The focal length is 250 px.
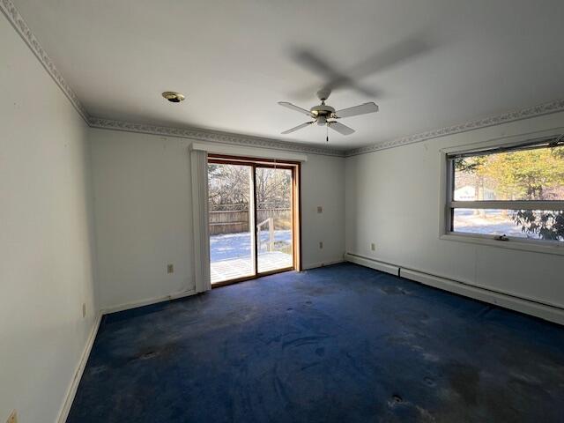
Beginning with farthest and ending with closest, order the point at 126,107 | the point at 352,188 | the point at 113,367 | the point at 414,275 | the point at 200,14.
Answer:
the point at 352,188 → the point at 414,275 → the point at 126,107 → the point at 113,367 → the point at 200,14

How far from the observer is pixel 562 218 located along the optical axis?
8.63 feet

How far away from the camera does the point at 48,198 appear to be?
1557 mm

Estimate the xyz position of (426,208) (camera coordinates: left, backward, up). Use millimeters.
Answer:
(-2139, -3715, 46)

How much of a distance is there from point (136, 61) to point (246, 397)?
7.90ft

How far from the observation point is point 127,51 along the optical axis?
62.7 inches

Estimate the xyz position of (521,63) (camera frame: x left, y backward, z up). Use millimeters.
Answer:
(-1688, -1766, 1048)

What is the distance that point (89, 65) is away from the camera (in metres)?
1.75

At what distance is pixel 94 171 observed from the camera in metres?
2.84

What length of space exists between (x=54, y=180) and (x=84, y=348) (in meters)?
1.44

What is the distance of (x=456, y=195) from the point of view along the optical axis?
11.4 feet

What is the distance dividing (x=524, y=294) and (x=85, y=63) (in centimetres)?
465

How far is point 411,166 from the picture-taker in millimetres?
3861

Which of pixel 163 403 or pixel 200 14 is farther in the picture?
pixel 163 403

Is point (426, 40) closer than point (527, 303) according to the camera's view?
Yes

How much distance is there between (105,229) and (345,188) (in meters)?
4.00

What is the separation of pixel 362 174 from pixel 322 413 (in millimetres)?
3886

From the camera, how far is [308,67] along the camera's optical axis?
180cm

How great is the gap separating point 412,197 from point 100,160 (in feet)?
13.9

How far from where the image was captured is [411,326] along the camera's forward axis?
2.58 metres

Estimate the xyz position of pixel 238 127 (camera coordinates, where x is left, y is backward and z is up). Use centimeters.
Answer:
(57, -327, 110)

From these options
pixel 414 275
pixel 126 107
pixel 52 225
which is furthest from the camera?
pixel 414 275

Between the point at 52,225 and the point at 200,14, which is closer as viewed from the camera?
the point at 200,14
